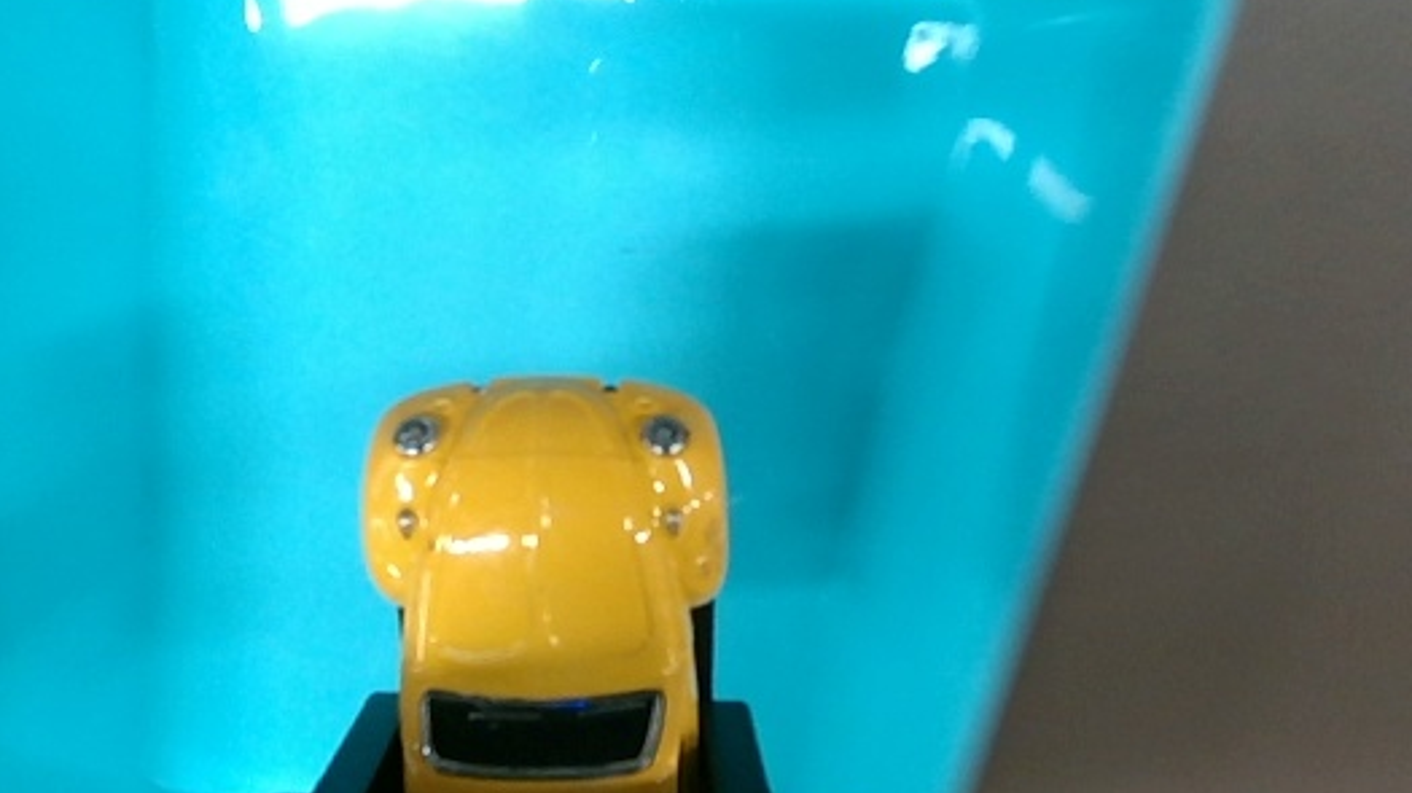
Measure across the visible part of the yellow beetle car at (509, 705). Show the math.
Physical size ~ 3.8 cm
Edge pixels: (402, 705), (697, 705)
Size in the image = 697 - 402 = 295 px
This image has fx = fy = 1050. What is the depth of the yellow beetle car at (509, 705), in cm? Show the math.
Depth = focal length * physical size / size in the image = 1050 * 3.8 / 295 = 13.5 cm
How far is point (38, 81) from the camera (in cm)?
23.6
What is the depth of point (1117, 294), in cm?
21.5
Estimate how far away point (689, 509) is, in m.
0.141
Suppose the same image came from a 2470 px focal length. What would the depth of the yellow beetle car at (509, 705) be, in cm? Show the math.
Depth = focal length * physical size / size in the image = 2470 * 3.8 / 295 = 31.8 cm
